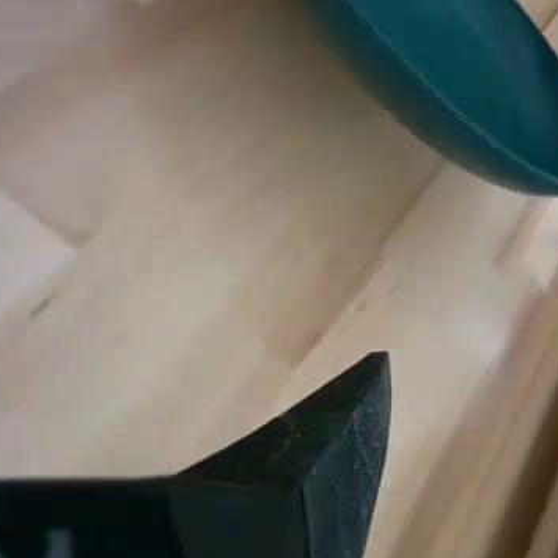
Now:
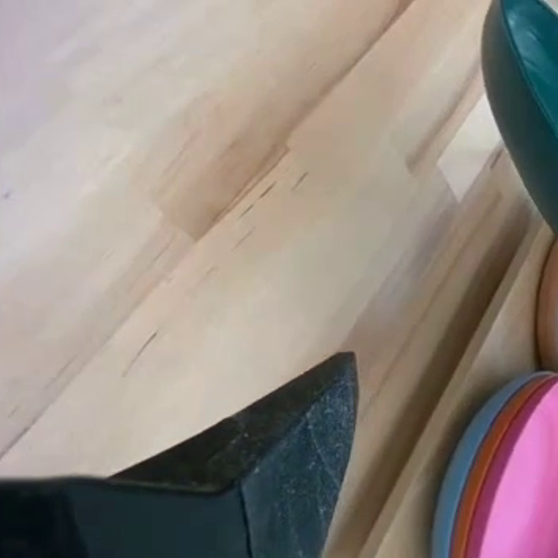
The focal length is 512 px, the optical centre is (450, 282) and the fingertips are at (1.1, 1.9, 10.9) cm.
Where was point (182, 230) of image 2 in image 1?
[282, 360]
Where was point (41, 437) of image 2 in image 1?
out of view
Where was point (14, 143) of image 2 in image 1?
[129, 287]
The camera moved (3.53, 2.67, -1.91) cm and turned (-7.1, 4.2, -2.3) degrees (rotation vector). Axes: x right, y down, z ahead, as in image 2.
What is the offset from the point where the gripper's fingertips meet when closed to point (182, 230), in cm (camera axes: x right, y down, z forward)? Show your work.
Match in image 1: (282, 360)
Lens distortion: small
With the camera's turn undone = (282, 360) rotated by (7.1, -4.2, 2.3) degrees = (240, 290)
Parallax in y = 290 - 230 = 60 px
Pixels from centre = 290 - 282 = 8 px
Depth = (focal length * move down - pixels from centre * move ahead) / parallax = (512 * 2.67 - 8 * (-1.91)) / 60 = (1367.04 - (-15.28)) / 60 = 1382.32 / 60 = 23.0 cm
Right of the camera ~ -12.2 cm
Down from the camera ~ -2.4 cm
Offset = (right, down, depth) - fingertips = (-12.2, -2.4, 23.0) - (1.1, 1.9, 10.9) = (-13.3, -4.3, 12.1) cm
Would the fingertips close on that exact spot? no
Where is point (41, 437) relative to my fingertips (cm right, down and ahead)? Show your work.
Match in image 1: out of view, so can't triangulate
Estimated depth ~ 20.1 cm
Right of the camera ~ -16.3 cm
Down from the camera ~ 6.2 cm
Offset = (right, down, depth) - fingertips = (-16.3, 6.2, 20.1) - (1.1, 1.9, 10.9) = (-17.4, 4.3, 9.2) cm
Would the fingertips close on that exact spot? no
